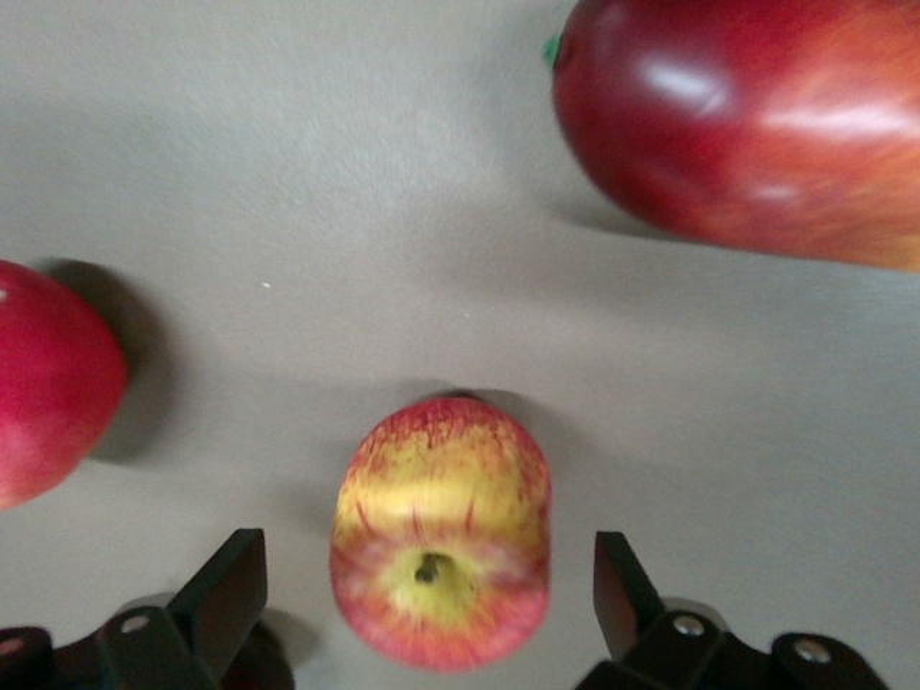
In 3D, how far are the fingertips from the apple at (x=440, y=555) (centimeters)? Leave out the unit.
2
